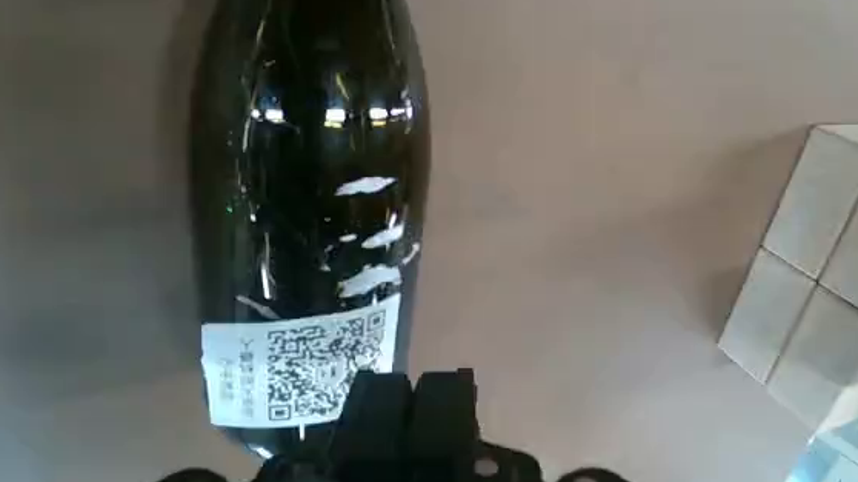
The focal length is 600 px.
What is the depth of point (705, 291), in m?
0.45
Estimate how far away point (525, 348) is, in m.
0.39
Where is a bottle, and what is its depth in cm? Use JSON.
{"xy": [309, 99], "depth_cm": 17.6}
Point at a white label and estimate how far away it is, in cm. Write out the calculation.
Position in the image: (274, 373)
Opposite edges: (206, 382), (393, 353)
Apparent size = sqrt((393 - 206)**2 + (382 - 353)**2) = 189 px
Real size ~ 6.6 cm
Depth = focal length * real size / apparent size = 600 * 6.6 / 189 = 21.0 cm
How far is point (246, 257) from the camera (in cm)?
19.0
